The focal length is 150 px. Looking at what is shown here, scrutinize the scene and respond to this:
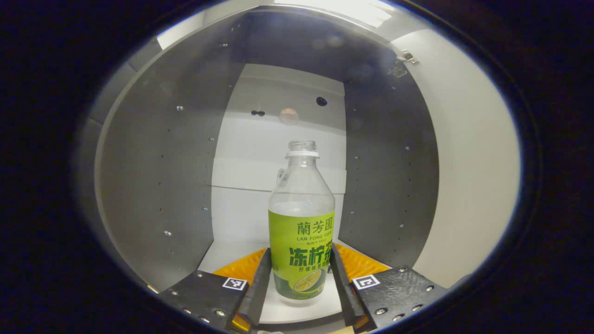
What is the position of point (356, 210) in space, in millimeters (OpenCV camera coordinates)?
(156, 123, 353)

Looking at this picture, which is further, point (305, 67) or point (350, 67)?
point (305, 67)

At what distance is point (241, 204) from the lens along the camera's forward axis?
0.335 meters

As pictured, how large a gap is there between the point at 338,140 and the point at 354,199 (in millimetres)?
202

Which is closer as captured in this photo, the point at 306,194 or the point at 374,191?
the point at 306,194

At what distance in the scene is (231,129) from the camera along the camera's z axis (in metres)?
0.342

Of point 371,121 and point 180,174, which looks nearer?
point 180,174

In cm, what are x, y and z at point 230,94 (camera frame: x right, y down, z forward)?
(-18.4, -23.6, 33.4)

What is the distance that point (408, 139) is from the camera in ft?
0.715

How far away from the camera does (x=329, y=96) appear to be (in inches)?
17.36

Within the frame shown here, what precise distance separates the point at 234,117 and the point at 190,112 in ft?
0.679

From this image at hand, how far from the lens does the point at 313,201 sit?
0.334 ft

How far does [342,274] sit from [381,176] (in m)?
0.270

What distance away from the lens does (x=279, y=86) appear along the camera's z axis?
0.393m

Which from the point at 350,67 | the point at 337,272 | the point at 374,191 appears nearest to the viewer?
the point at 337,272

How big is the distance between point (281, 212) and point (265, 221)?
28.2cm

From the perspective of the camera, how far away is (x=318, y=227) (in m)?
0.098

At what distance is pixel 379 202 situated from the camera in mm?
279

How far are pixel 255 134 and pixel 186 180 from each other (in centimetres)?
22.7

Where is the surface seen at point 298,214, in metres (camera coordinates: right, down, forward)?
(0.001, 0.035, 0.097)

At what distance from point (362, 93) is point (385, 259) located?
1.621 feet

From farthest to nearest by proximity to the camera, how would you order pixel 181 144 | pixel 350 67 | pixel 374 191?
1. pixel 350 67
2. pixel 374 191
3. pixel 181 144

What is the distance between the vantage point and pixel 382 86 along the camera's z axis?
0.269m
